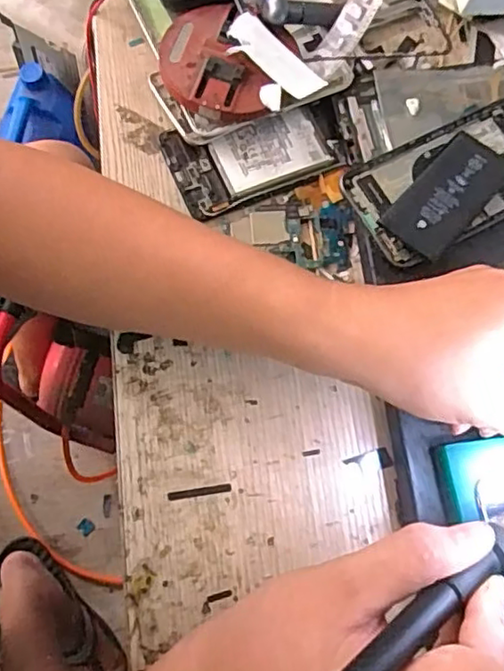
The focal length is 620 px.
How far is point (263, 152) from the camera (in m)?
0.425
